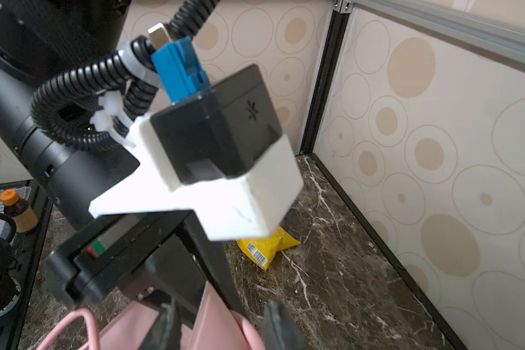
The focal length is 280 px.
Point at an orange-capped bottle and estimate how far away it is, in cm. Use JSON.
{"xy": [16, 206], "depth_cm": 57.0}
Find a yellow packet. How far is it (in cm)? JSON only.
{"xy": [260, 249], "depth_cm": 53.9}
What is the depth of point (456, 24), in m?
0.422
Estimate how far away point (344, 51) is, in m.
0.710
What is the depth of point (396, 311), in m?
0.515
